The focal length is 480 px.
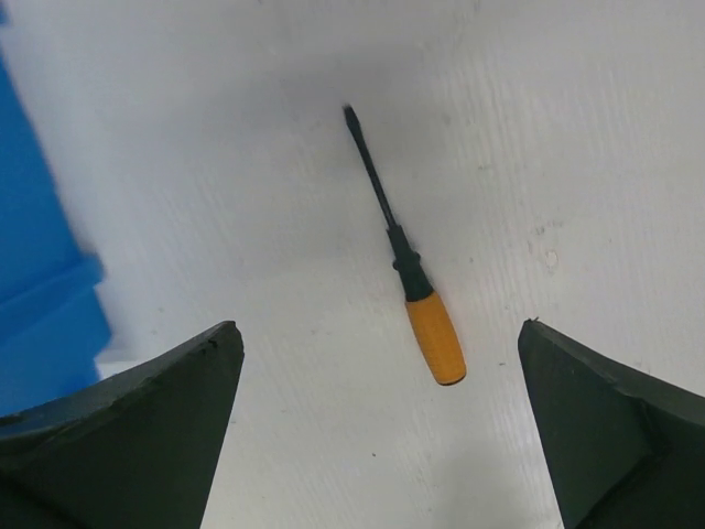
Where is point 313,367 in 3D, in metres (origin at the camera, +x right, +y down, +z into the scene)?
(-0.024, 0.064, 0.297)

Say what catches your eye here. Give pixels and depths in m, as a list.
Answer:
- screwdriver (409, 276): 0.262 m

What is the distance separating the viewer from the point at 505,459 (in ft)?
1.00

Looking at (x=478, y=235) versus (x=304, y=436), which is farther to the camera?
(x=304, y=436)

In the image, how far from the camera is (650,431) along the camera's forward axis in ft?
0.23

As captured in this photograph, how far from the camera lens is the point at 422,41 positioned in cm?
22.7

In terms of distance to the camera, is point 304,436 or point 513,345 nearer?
point 513,345

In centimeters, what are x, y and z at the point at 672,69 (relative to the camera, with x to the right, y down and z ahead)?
(15.4, -9.4, 21.7)

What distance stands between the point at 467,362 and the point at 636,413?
0.696ft

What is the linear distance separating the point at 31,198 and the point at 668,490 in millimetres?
287

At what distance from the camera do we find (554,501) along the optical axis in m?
0.31

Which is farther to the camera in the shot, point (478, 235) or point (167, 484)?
point (478, 235)

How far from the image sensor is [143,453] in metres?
0.09

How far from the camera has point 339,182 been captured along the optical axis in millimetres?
255

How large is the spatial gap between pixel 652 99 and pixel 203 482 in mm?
251

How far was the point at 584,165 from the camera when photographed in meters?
0.24

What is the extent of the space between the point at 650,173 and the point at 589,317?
0.09 m

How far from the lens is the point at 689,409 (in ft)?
0.23
